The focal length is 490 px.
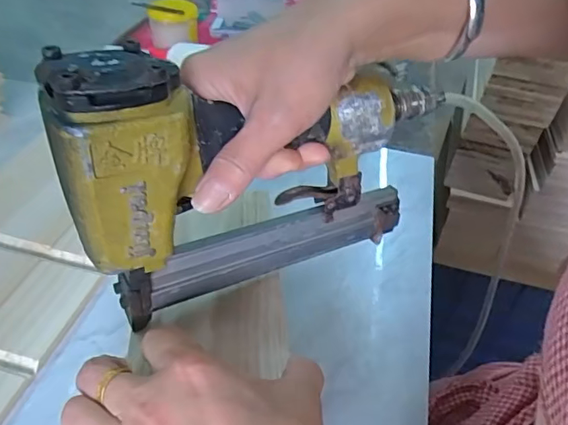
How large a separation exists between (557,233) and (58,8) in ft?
3.08

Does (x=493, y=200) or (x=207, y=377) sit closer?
(x=207, y=377)

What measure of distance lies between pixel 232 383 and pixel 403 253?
0.908ft

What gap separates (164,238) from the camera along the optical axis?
0.26 metres

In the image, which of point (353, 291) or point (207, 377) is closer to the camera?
point (207, 377)

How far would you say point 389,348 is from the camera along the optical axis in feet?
1.29

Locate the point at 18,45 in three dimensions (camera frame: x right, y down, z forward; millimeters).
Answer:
(-434, -273, 803)

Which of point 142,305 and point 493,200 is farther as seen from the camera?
point 493,200

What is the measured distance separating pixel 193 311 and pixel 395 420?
0.16 m

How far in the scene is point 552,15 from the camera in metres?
0.27

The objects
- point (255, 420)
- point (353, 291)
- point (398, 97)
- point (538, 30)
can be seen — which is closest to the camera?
point (255, 420)

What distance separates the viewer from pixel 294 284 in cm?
41.6

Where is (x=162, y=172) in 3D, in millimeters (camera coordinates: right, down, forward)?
(-57, -19, 232)

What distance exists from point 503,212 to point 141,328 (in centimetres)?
65.4

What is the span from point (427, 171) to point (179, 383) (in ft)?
1.39

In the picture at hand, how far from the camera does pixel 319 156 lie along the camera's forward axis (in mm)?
284

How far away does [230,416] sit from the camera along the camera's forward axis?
0.730 ft

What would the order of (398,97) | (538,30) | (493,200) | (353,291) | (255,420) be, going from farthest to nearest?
(493,200) → (353,291) → (398,97) → (538,30) → (255,420)

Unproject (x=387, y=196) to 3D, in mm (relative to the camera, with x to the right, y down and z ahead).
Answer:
(78, -12, 373)

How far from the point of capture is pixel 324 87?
24.7 centimetres

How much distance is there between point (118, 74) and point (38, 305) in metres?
0.26

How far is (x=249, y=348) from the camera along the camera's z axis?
31.1cm

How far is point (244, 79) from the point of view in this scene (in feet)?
0.81
